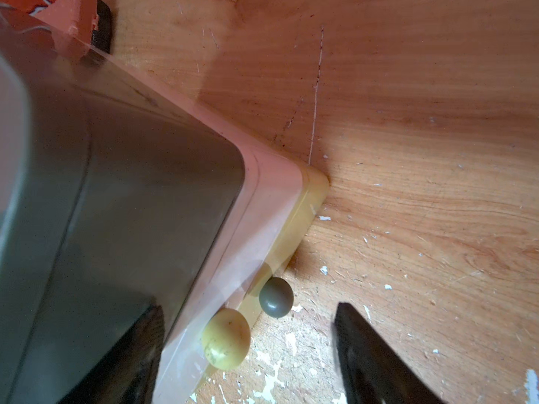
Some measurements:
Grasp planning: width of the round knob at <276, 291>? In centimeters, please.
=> ~2.7 cm.
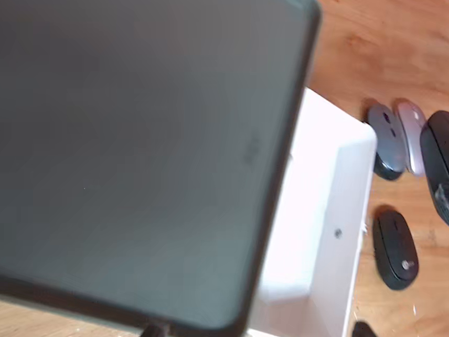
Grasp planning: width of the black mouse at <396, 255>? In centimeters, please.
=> ~5.7 cm.
